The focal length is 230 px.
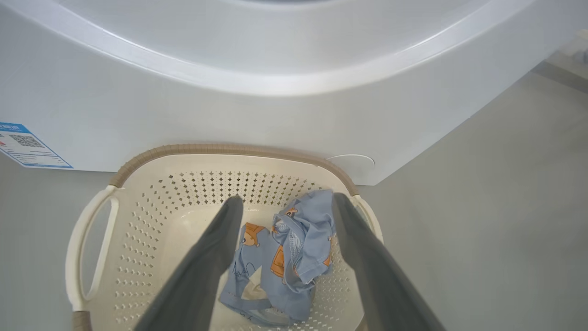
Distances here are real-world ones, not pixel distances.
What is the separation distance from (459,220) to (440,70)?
1.330ft

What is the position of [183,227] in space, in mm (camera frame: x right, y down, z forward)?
(-174, 104, 348)

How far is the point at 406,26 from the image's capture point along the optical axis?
0.635 feet

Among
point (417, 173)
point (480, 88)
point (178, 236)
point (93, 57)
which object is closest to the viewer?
point (93, 57)

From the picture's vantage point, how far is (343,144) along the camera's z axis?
0.323 meters

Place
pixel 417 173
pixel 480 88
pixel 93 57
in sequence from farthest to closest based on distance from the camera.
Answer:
pixel 417 173, pixel 480 88, pixel 93 57

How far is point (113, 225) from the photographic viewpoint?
0.751 feet

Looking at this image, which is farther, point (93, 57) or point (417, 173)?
point (417, 173)

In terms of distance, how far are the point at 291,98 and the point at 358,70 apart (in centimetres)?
7.3

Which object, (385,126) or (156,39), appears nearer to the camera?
(156,39)

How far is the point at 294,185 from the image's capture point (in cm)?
35.8

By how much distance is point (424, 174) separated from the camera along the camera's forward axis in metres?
0.529

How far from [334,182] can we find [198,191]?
0.204 metres

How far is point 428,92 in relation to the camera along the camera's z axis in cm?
24.6

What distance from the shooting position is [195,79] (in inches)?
8.31

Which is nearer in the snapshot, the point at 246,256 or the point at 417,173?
the point at 246,256

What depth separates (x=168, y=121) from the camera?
0.809 ft

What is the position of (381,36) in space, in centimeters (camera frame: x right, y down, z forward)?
(7.9, -11.3, 20.0)

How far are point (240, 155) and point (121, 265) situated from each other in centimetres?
17.9

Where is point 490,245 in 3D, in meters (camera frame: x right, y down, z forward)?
(0.426, 0.184, 0.470)

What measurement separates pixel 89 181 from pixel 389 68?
446 millimetres

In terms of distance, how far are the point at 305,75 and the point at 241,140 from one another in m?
0.120

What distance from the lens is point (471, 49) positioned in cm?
20.2
